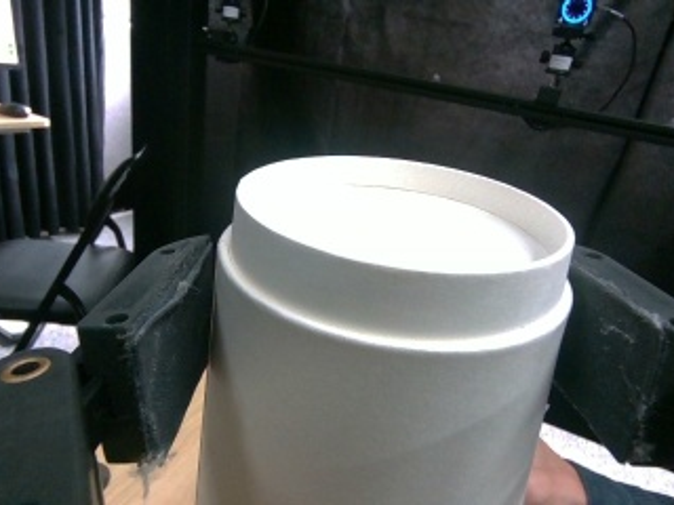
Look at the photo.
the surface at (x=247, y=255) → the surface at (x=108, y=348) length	25 millimetres
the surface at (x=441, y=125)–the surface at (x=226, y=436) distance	1231 millimetres
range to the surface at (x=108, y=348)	67 millimetres
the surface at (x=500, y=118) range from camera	1161 millimetres
